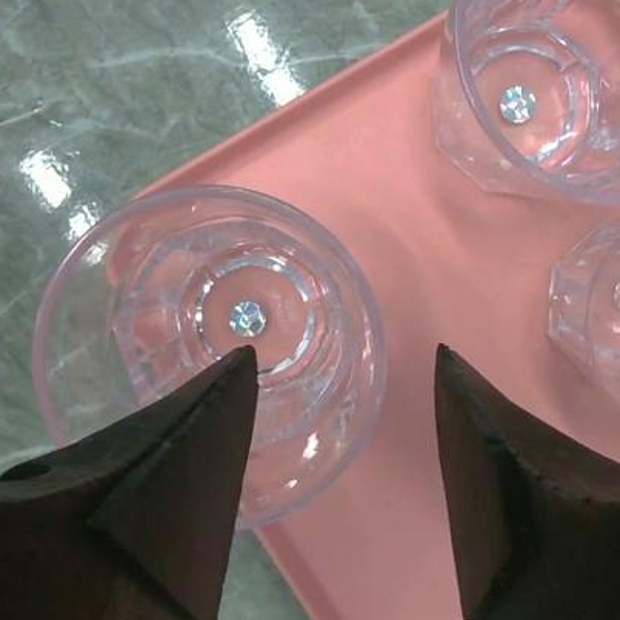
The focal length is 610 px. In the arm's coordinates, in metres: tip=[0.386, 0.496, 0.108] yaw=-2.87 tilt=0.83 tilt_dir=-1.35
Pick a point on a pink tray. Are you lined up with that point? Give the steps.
Pink tray: pixel (456, 259)
Where the gripper would land if it went straight down: (340, 324)
Error right in the picture ≈ 0.045 m
Error up in the picture ≈ 0.026 m
Picture right, in the arm's axes = (cos(yaw), sin(yaw)) = (cos(-2.87), sin(-2.87)) = (-0.963, -0.268)
Picture up, in the arm's axes = (-sin(yaw), cos(yaw)) = (0.268, -0.963)
Move = error right × picture right + error up × picture up = 0.045 × (-0.963, -0.268) + 0.026 × (0.268, -0.963) = (-0.036, -0.037) m
New position = tip + move = (0.386, 0.496) + (-0.036, -0.037) = (0.350, 0.459) m
Distance to move = √((-0.036)² + (-0.037)²) = 0.052 m
Lined up (within 0.02 m)? 0.052 ≥ 0.02, so no
